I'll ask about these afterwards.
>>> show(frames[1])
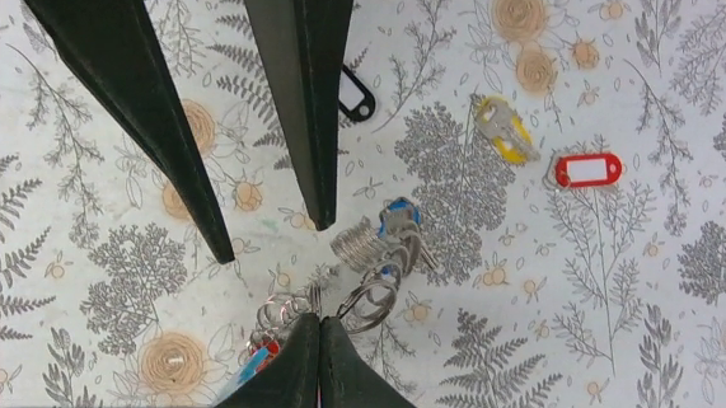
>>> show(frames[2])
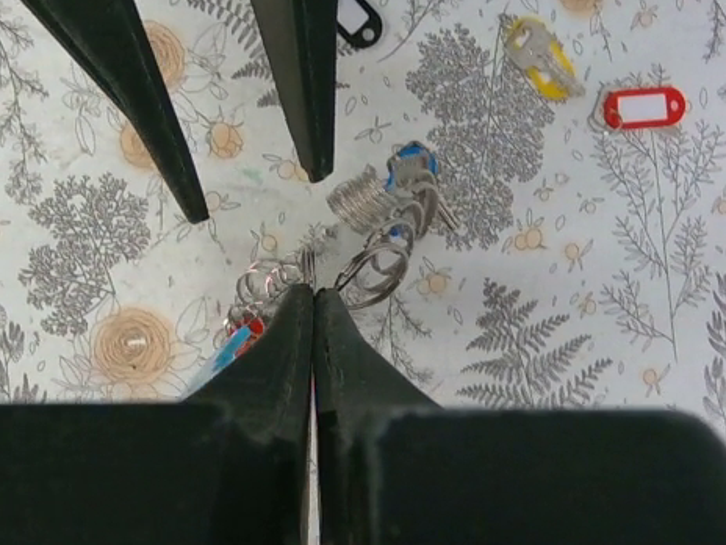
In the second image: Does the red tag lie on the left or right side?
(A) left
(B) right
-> B
